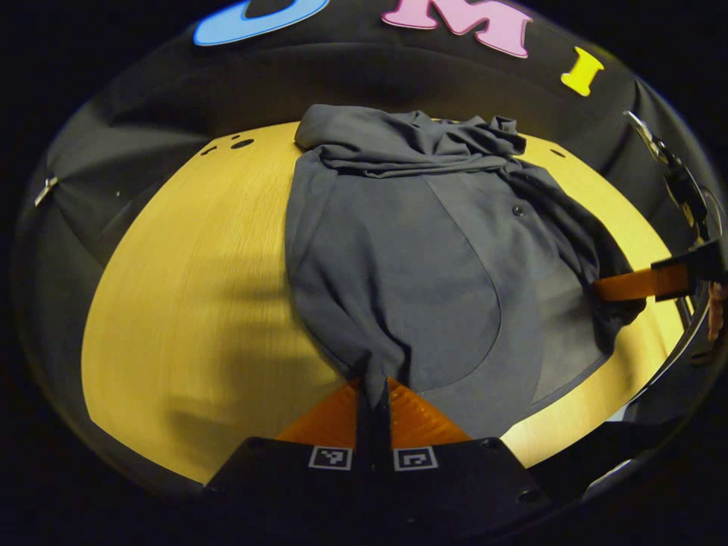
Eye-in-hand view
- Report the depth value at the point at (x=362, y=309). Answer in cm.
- 16.3 centimeters
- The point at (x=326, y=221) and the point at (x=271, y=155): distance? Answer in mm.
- 260 millimeters
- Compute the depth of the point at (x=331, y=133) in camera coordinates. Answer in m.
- 0.260 meters
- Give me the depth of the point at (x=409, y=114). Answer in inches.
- 17.4 inches
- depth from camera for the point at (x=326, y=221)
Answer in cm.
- 22.0 centimeters
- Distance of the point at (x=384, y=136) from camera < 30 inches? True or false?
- True
